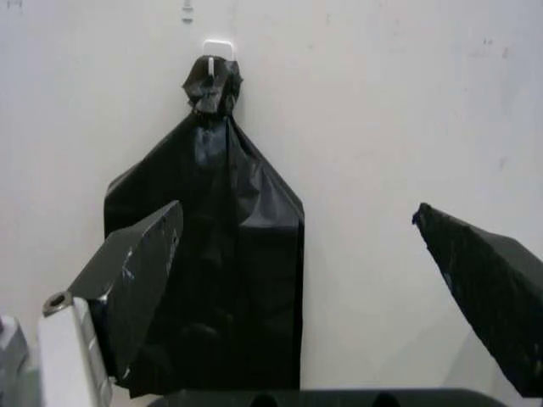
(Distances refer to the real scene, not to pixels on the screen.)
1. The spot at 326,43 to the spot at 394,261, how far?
27.8 cm
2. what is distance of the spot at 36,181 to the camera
47.0 cm
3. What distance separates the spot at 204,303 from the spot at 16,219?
36.6 cm
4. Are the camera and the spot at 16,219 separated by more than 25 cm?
yes
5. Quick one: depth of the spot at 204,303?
41.6 cm
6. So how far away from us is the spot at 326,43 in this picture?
40.9 cm
